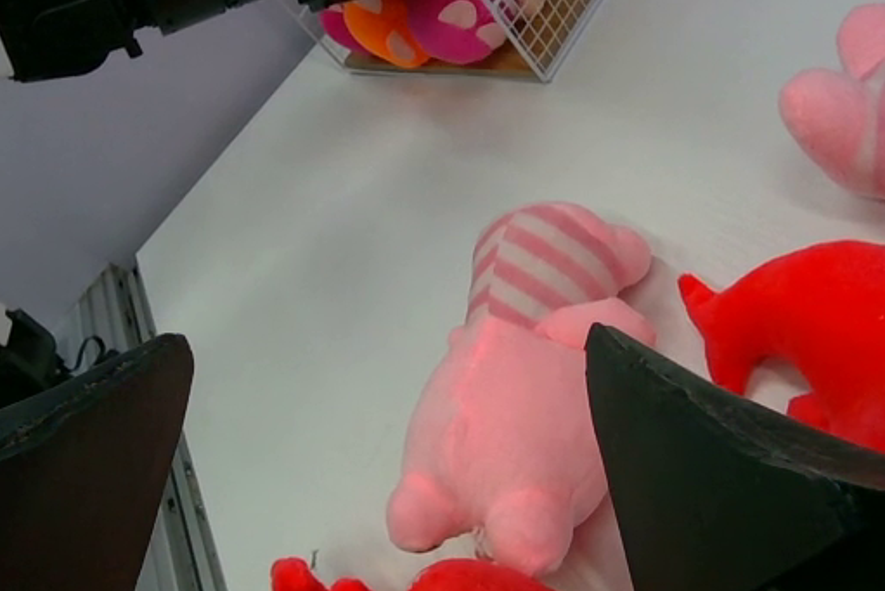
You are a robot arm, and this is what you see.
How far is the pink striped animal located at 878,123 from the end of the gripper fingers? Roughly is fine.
250 mm.
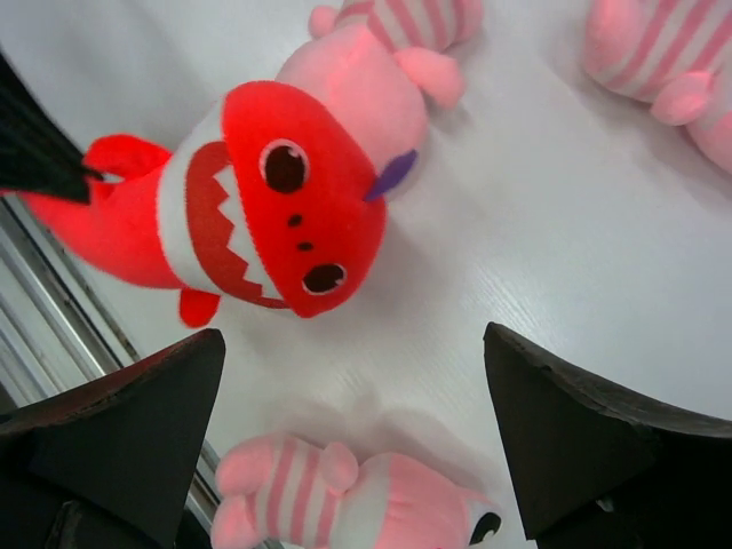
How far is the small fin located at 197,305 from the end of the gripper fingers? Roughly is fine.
169 mm.
